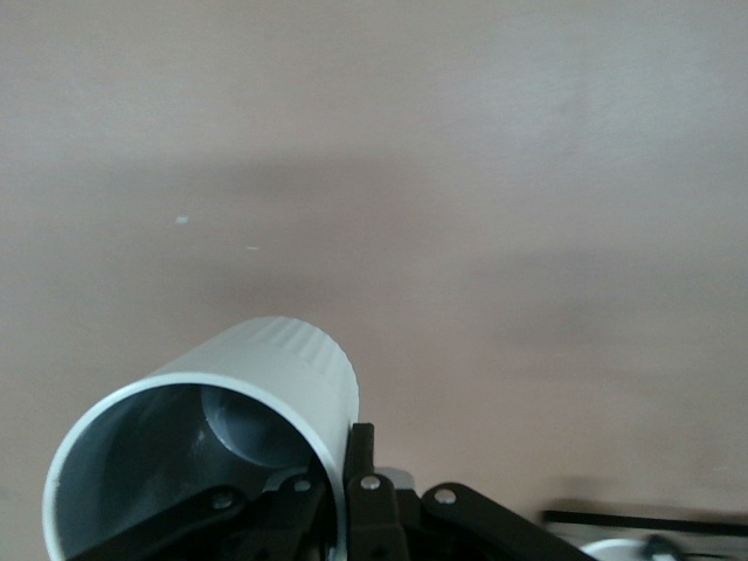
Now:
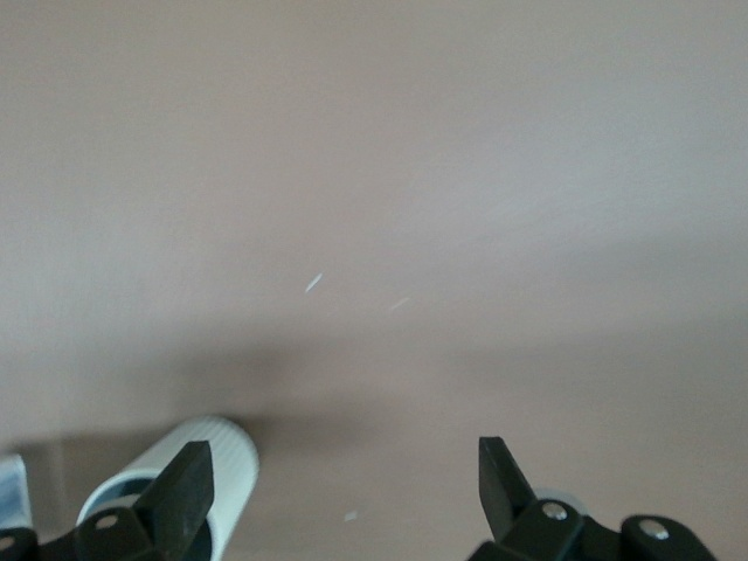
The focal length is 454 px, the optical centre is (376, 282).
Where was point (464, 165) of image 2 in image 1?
[312, 131]
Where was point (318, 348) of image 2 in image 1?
[182, 272]
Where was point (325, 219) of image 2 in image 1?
[189, 164]
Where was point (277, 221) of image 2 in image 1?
[148, 160]
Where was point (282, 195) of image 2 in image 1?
[152, 137]
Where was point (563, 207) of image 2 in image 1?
[399, 183]
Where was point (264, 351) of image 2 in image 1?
[140, 267]
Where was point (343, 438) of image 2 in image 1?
[201, 343]
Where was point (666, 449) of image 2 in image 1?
[459, 396]
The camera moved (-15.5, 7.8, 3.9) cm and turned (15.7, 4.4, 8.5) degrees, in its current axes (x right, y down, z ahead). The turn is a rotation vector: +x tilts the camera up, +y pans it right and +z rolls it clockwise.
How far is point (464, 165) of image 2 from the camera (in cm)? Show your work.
Match in image 1: (312, 131)
Lens distortion: small
With the camera's turn undone = (312, 131) rotated by (-15.7, -4.4, -8.5) degrees = (268, 272)
Shift in x = 268 - 464 = -196 px
Pixels from centre = 268 - 376 = -108 px
Depth = (focal length * move right - pixels from centre * move ahead) / shift = (454 * (-15.5) - (-108) * 3.9) / (-196) = (-7037 - (-421.2)) / (-196) = -6615.8 / (-196) = 33.8 cm
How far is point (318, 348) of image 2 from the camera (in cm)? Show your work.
Match in image 1: (182, 272)
Lens distortion: small
With the camera's turn undone = (182, 272) rotated by (-15.7, -4.4, -8.5) degrees = (140, 435)
Shift in x = 140 - 318 = -178 px
Pixels from centre = 140 - 376 = -236 px
Depth = (focal length * move right - pixels from centre * move ahead) / shift = (454 * (-15.5) - (-236) * 3.9) / (-178) = (-7037 - (-920.4)) / (-178) = -6116.6 / (-178) = 34.4 cm
